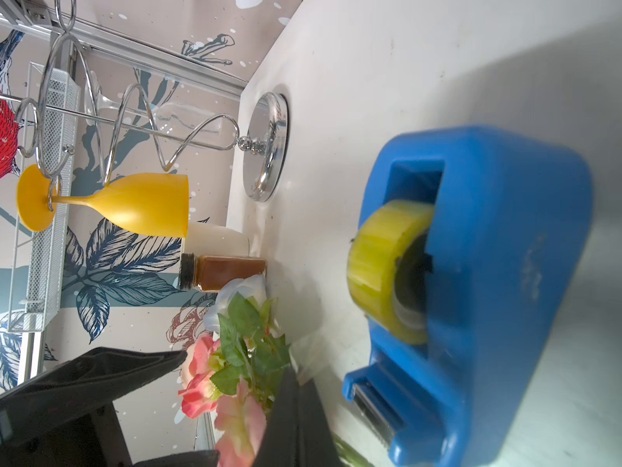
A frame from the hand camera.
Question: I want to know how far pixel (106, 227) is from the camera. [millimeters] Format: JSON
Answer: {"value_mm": 581}

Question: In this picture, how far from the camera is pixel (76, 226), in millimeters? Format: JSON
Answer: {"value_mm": 556}

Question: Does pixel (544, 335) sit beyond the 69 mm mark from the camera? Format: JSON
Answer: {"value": true}

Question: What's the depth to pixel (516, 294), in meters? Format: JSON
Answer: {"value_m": 0.084}

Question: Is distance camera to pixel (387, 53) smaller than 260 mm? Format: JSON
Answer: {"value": true}

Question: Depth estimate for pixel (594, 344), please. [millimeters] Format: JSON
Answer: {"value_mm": 88}

